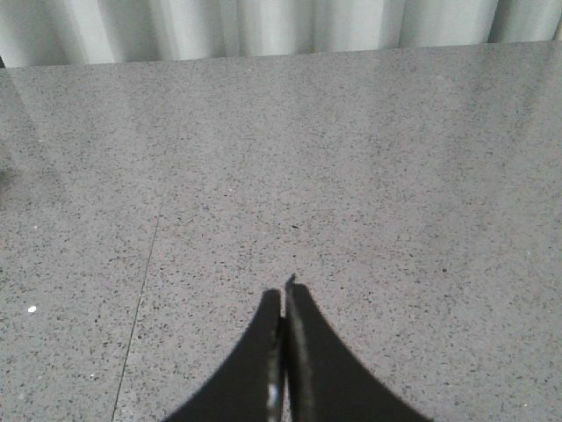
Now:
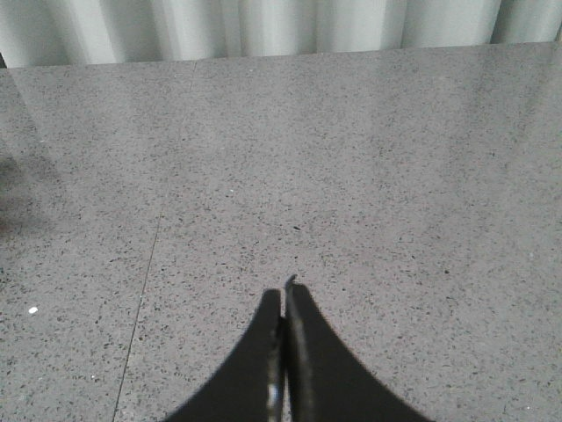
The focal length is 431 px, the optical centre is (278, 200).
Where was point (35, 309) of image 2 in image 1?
[34, 308]
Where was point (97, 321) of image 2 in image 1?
[96, 320]
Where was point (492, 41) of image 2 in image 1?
[489, 40]
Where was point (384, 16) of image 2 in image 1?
[382, 15]
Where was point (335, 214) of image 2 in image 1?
[334, 213]
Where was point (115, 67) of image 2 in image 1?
[114, 66]
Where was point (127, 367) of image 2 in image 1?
[126, 366]
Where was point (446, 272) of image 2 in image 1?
[444, 270]
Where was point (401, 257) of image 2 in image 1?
[399, 255]
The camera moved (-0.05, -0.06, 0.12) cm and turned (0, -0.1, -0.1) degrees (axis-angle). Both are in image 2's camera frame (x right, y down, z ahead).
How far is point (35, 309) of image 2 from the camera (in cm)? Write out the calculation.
In image 1: (34, 308)
Lens distortion: small
With the camera's turn undone = (34, 308) rotated by (0, 0.1, 0.1) degrees = (35, 307)
Shift in y = 307 - 309 = -2 px, too small to triangulate
Depth by eye: about 32.6 cm
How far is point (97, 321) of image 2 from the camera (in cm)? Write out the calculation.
In image 1: (96, 320)
Lens distortion: small
With the camera's turn undone = (96, 320) rotated by (0, 0.1, 0.1) degrees = (97, 320)
Shift in y = 320 - 321 = -1 px, too small to triangulate
Depth by eye: about 31.6 cm
